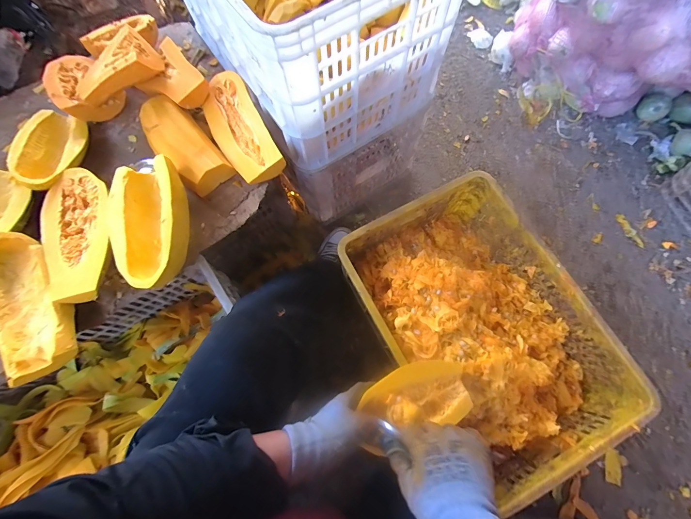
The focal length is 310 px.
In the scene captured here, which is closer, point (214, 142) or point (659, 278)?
point (214, 142)

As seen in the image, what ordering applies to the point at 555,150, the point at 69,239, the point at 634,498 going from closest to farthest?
the point at 69,239, the point at 634,498, the point at 555,150

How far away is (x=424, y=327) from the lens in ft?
1.782

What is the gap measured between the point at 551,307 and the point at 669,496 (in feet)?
1.675

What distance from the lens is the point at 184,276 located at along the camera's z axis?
600 mm

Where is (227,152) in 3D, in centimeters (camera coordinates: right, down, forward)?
(-21.7, -19.7, 57.3)

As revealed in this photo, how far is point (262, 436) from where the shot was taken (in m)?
0.362

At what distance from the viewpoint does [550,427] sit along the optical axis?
0.524m

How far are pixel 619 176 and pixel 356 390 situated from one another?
101.9 centimetres

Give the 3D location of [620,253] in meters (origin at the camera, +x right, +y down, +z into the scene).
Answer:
(0.751, -0.015, 0.853)

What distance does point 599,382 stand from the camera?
60.0 centimetres

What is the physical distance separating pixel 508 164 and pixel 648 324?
550 millimetres

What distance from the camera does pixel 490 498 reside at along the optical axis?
1.034ft

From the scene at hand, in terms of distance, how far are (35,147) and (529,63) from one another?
4.105 ft

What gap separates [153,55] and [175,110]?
15.4 centimetres

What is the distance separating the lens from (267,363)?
406mm

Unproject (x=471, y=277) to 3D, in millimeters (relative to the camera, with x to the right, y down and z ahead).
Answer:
(235, 34, 581)

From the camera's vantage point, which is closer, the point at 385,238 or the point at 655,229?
the point at 385,238

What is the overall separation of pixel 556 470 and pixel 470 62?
1160 millimetres

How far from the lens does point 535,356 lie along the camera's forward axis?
23.77 inches

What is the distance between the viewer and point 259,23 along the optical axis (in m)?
0.357

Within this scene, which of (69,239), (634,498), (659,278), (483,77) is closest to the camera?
(69,239)
